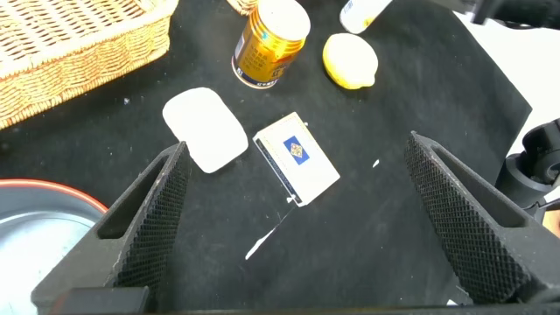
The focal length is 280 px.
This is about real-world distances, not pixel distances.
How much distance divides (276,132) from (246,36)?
10.8 cm

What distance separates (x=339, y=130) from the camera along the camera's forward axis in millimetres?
383

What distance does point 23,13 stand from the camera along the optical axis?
0.269m

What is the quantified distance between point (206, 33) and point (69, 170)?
0.708 feet

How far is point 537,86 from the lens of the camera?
25.86 inches

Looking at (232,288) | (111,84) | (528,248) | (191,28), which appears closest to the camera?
(528,248)

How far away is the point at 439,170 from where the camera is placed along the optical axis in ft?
0.309

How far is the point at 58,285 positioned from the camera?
0.205 ft

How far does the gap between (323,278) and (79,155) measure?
26.6 centimetres

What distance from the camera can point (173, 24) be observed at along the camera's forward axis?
334 millimetres

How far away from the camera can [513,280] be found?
6.7 centimetres

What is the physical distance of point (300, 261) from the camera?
0.298m

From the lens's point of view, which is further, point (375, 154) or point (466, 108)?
point (466, 108)

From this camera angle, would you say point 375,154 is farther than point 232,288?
Yes

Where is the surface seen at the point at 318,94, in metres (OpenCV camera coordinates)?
(0.060, -0.086, 0.389)

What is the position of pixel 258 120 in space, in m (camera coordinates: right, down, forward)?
(-0.019, -0.043, 0.336)

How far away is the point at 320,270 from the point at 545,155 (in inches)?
17.66

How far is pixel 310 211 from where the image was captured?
1.060ft

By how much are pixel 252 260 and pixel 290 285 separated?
4.7 cm

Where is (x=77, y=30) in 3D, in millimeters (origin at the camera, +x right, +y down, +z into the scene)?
(-199, -127, 282)

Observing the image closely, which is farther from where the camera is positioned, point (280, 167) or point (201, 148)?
point (280, 167)

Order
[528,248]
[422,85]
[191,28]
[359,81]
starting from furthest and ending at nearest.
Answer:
[422,85], [359,81], [191,28], [528,248]

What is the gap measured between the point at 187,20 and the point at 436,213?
13.74 inches
